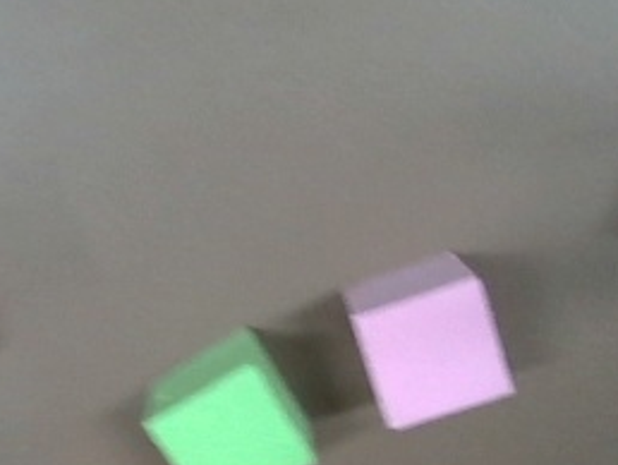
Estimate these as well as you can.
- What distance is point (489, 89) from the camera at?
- 481 mm
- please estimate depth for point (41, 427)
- 494 mm
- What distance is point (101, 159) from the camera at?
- 473 mm
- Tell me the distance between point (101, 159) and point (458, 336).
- 199 mm
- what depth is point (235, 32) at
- 467 mm
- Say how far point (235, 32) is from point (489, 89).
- 130 mm
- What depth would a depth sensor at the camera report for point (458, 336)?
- 433 mm
